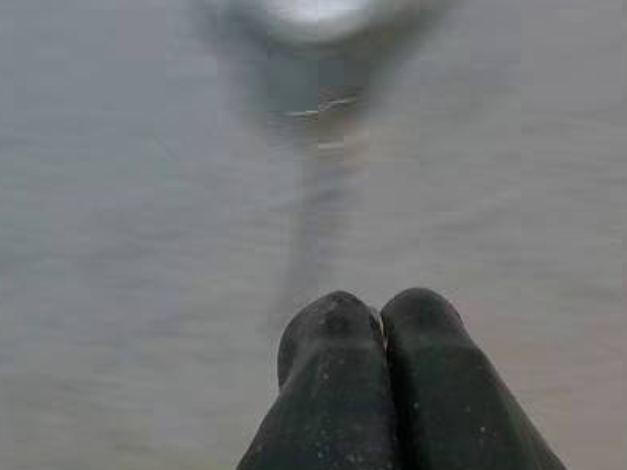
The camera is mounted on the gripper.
the point at (x=607, y=49) depth value:
13 centimetres.
farther from viewpoint the point at (x=84, y=375) vs the point at (x=189, y=62):
The point at (x=84, y=375).
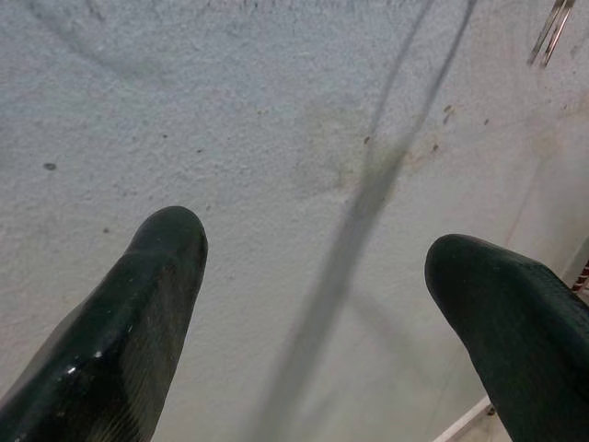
the point at (x=83, y=227) depth value:
14 centimetres.
farther from viewpoint the point at (x=186, y=117) vs the point at (x=282, y=317):
The point at (x=282, y=317).
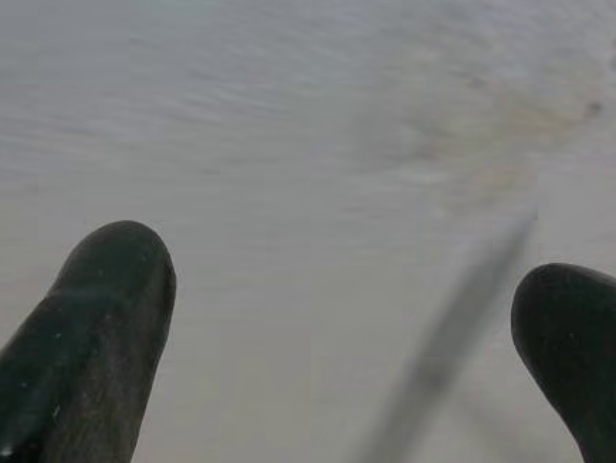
the point at (x=513, y=247) depth value:
24 centimetres.
farther from viewpoint the point at (x=284, y=182) vs the point at (x=141, y=110):
The point at (x=284, y=182).
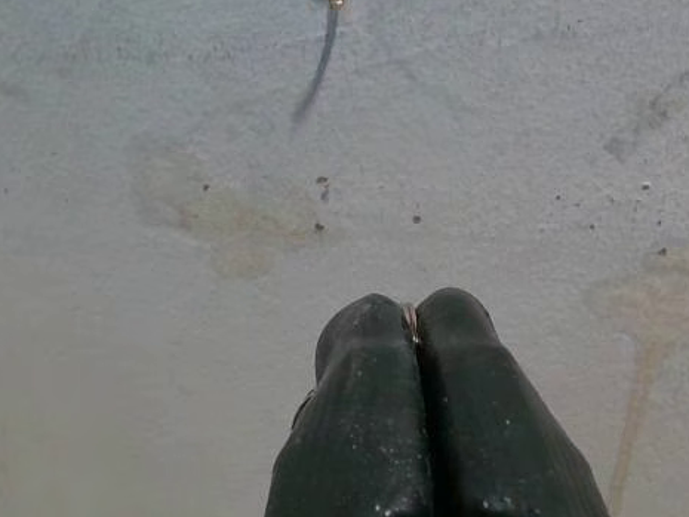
the point at (x=20, y=107) depth value:
36 centimetres.
farther from viewpoint the point at (x=24, y=391) vs the point at (x=497, y=461):
The point at (x=24, y=391).
